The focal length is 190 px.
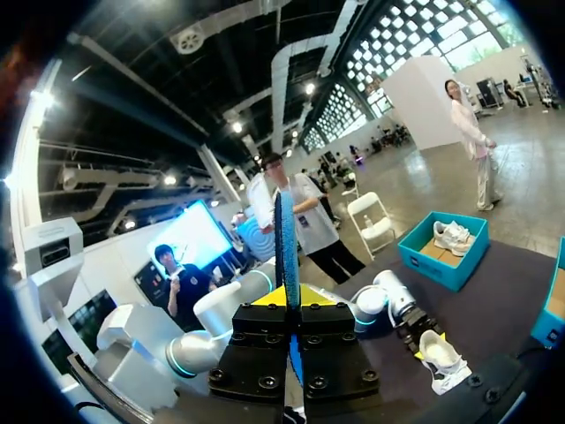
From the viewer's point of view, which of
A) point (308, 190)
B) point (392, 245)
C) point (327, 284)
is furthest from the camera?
point (327, 284)

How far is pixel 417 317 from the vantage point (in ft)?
1.359

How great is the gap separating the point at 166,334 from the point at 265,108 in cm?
674.0

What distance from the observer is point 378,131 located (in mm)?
6449

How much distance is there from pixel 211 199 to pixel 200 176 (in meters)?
0.986

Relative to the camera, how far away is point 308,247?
1752 mm

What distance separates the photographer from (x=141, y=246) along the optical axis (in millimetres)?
2577

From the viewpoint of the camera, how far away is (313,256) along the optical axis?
1.790 meters

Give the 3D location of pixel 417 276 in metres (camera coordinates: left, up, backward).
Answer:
(-0.569, -0.278, -0.699)

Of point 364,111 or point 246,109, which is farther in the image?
point 364,111

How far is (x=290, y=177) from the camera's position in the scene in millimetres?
1706

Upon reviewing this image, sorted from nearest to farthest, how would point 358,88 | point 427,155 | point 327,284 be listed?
point 327,284, point 427,155, point 358,88

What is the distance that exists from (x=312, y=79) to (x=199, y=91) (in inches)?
159.79

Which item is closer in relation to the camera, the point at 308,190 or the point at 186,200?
the point at 308,190

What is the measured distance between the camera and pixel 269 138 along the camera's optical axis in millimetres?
7067

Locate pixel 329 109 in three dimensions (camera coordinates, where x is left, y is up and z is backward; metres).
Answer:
(-1.455, 4.499, -6.790)

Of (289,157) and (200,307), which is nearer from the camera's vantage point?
(200,307)

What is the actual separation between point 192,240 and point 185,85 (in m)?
3.665

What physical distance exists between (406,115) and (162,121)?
23.403ft

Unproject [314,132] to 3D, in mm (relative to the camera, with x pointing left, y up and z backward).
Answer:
(-812, 3518, -7099)

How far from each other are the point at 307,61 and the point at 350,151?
12.889 ft

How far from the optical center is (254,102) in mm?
4977

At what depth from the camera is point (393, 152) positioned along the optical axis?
6.321 meters
